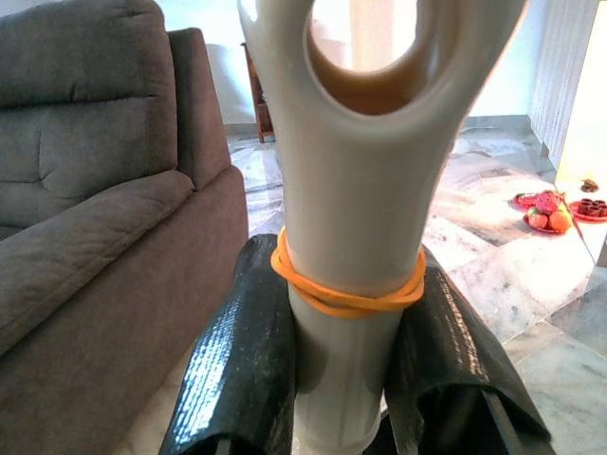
1. Give me the depth of the point at (525, 340). Round it.
102 cm.
2. Give me the range from the camera to the point at (191, 257). Round it.
92 cm.
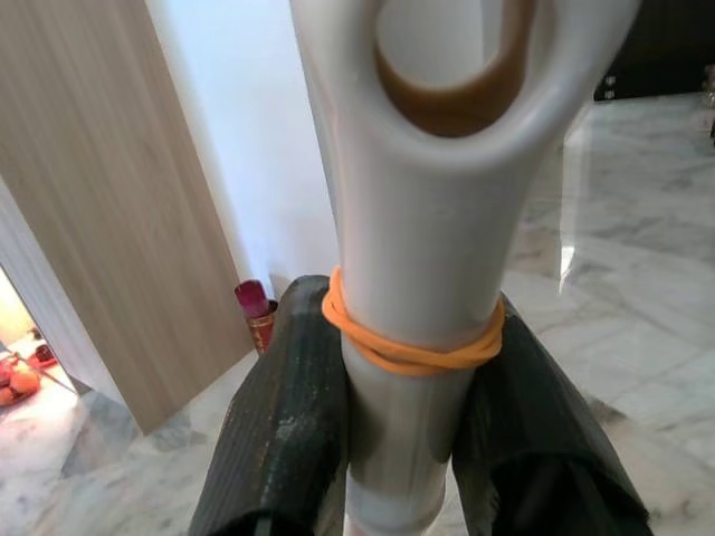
3. Give me the depth of the point at (47, 204). Round it.
95 cm.
4. Give me the range from the camera to the point at (89, 77). Round it.
98 cm.
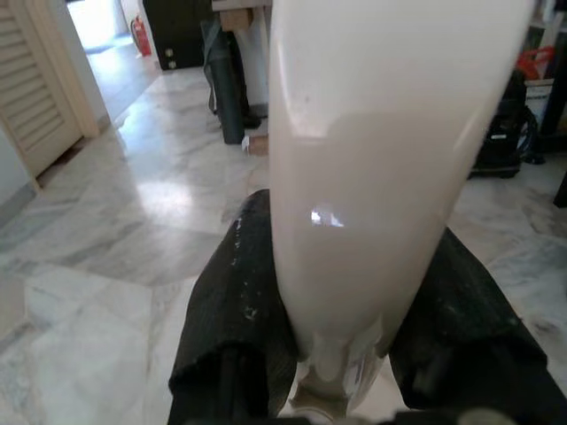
5. Give me the depth of the point at (355, 171). Round it.
7 cm.
6. Give me the range from the camera to the point at (151, 382). Round it.
87 cm.
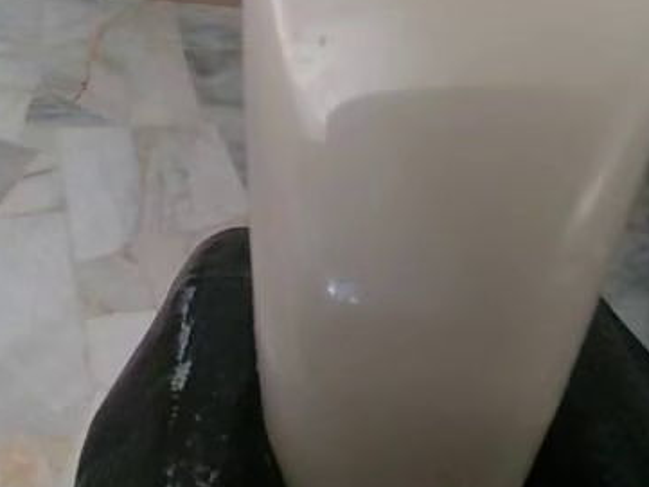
7. Give me the depth of the point at (148, 252). Round it.
108 cm.
8. Give me the range from the camera to the point at (2, 254). Round it.
102 cm.
